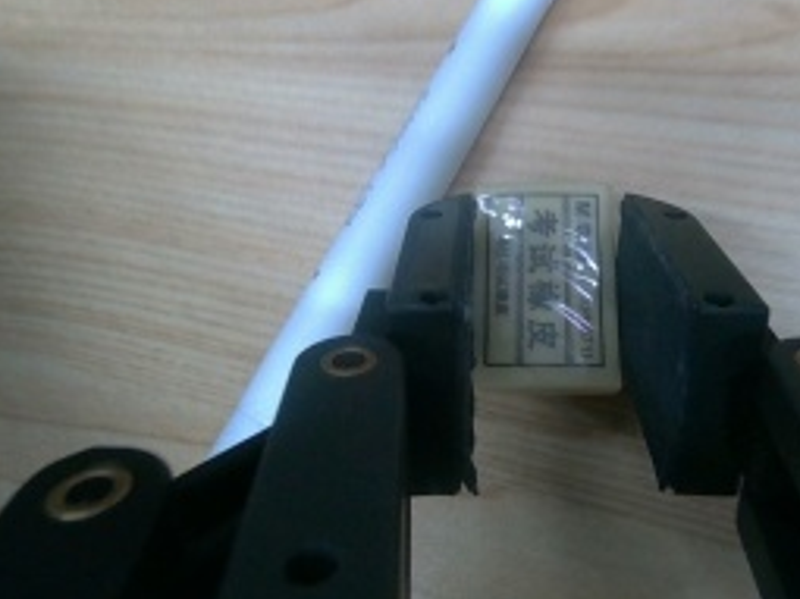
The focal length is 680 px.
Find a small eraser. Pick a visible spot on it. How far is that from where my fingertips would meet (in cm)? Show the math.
Where the fingertips would meet: at (532, 265), depth ~ 11.2 cm
Small eraser: at (547, 308), depth ~ 9.0 cm
Ahead = object depth - fingertip depth = 9.0 - 11.2 = -2.2 cm
Right of the fingertips ~ 0.0 cm
Down from the fingertips ~ 0.5 cm
Distance = sqrt(ahead**2 + right**2 + down**2) = sqrt((-2.2)**2 + 0.0**2 + 0.5**2) = 2.3 cm
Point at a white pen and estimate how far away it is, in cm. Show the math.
Pixel: (412, 180)
Edge pixels: (389, 152), (446, 186)
Span in pixels = sqrt((446 - 389)**2 + (186 - 152)**2) = 66 px
Real span ~ 1.1 cm
Depth = focal length * real span / span in pixels = 680 * 1.1 / 66 = 11.3 cm
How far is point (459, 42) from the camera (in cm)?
12.5
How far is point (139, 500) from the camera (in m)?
0.057
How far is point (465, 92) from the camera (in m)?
0.121
